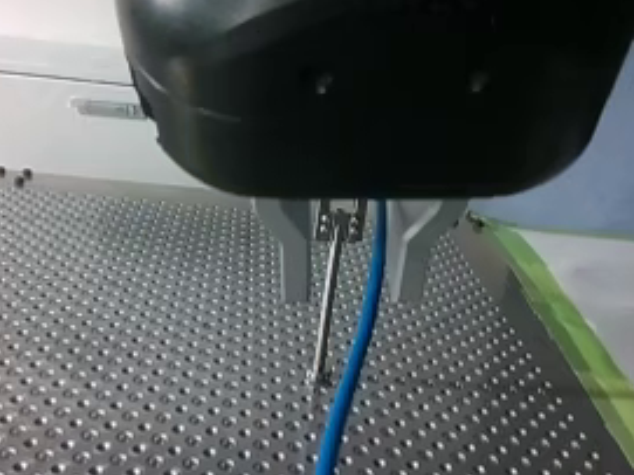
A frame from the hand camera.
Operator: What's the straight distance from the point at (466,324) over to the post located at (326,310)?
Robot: approx 17.7 cm
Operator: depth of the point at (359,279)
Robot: 65.9 cm, roughly.
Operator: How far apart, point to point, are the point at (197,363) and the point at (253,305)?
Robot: They're about 10.4 cm apart.
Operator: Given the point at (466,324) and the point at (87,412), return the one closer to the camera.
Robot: The point at (87,412), it seems.
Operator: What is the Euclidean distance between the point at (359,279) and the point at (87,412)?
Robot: Close to 30.2 cm.
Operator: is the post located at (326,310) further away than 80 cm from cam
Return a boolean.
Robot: False
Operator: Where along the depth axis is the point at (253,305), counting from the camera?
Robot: That's 58.5 cm.
